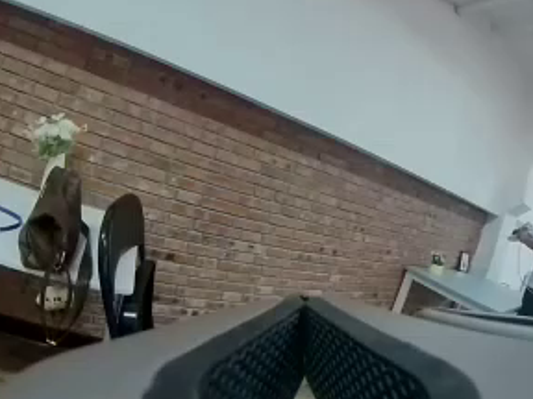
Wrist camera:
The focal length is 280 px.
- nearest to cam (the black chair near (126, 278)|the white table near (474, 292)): The black chair.
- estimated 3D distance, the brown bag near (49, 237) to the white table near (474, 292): 2289 millimeters.
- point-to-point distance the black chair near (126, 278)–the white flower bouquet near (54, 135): 582 millimeters.
